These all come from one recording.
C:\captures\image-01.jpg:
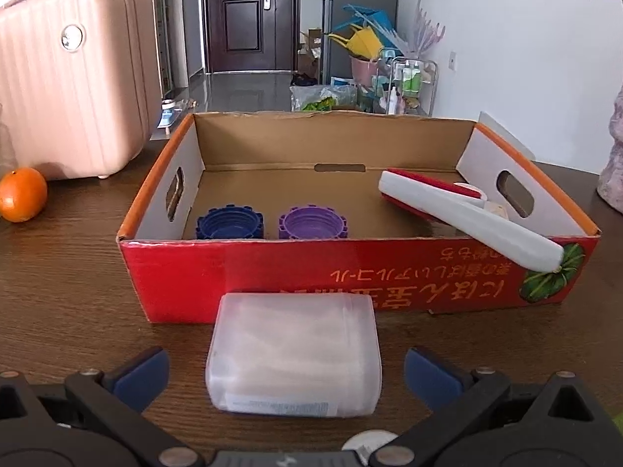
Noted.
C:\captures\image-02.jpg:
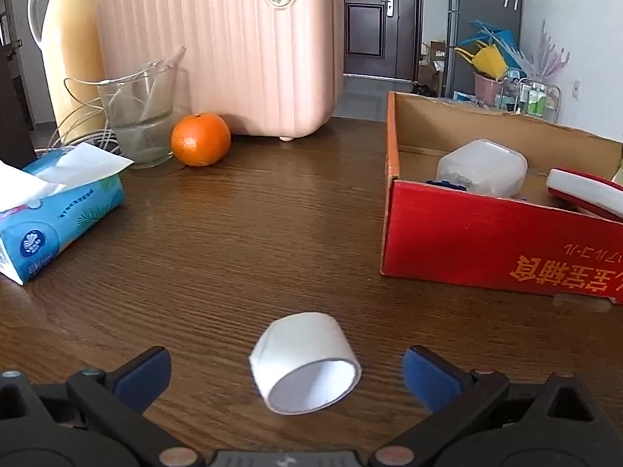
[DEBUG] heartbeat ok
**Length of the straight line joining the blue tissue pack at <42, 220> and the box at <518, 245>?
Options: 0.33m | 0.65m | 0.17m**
0.33m

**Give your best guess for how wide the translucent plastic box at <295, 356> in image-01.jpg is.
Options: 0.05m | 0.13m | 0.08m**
0.08m

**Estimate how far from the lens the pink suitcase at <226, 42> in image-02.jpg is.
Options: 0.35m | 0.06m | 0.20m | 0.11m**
0.35m

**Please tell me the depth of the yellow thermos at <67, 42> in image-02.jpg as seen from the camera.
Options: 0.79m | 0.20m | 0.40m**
0.40m

